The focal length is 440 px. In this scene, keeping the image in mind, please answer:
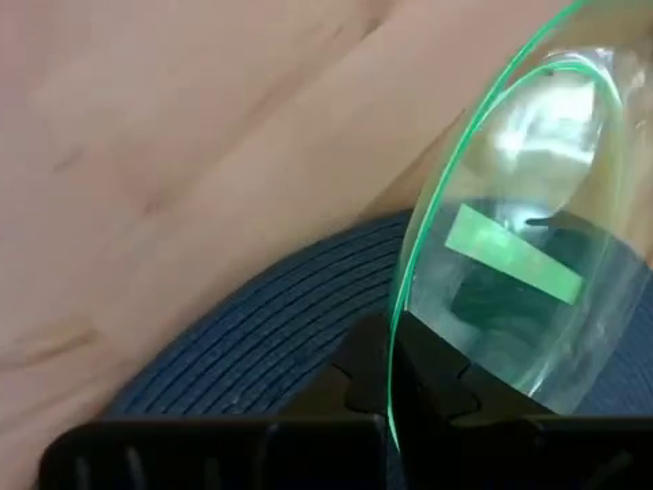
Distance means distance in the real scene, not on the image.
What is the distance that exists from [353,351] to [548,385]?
0.155 meters

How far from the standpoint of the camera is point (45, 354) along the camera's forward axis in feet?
0.407

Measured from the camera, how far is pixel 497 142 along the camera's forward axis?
166 mm

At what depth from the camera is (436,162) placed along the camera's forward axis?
0.549 feet

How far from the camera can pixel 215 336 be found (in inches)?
5.43

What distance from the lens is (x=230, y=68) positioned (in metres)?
0.138

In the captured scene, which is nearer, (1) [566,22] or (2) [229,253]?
(2) [229,253]

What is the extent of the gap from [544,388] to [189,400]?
152 millimetres

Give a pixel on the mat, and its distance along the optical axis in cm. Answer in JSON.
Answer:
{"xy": [270, 355], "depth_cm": 14.6}

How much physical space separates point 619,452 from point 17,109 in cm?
14.4

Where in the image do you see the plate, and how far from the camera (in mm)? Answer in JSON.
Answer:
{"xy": [557, 204], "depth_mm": 186}

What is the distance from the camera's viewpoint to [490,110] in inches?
6.39

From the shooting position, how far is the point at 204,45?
135 millimetres

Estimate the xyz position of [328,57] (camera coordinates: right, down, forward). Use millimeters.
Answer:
(1, -63, 149)

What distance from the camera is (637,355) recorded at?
0.730ft

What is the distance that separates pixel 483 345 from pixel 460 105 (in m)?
0.096

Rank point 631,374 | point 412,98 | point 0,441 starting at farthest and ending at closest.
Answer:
point 631,374
point 412,98
point 0,441

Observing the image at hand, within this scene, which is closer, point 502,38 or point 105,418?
point 105,418

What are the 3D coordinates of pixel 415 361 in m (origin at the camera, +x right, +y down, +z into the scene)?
(0.016, 0.021, 0.078)
